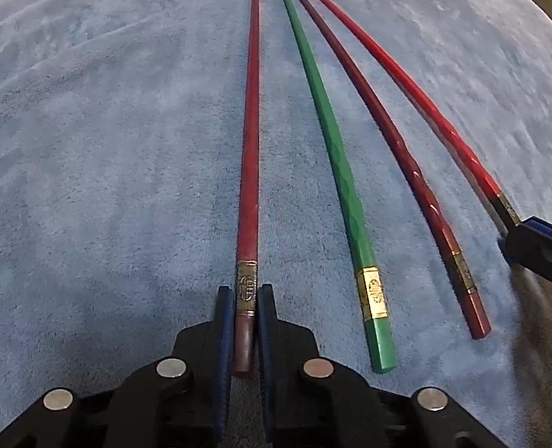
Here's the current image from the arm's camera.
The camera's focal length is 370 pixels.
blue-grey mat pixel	(3, 171)
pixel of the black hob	Can't see any black hob.
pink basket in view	No.
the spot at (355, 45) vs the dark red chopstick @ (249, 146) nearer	The dark red chopstick @ (249, 146).
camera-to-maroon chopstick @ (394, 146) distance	17cm.
